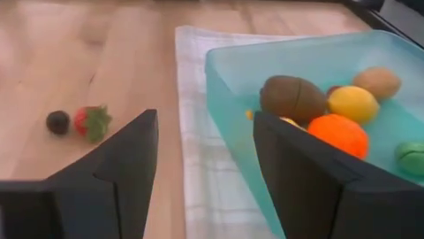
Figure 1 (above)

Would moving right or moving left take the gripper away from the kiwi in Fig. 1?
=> Left.
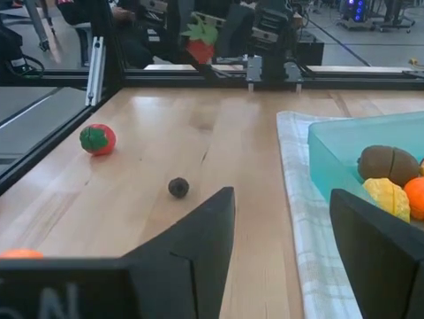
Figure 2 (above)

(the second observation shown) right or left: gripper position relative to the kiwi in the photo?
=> Left.
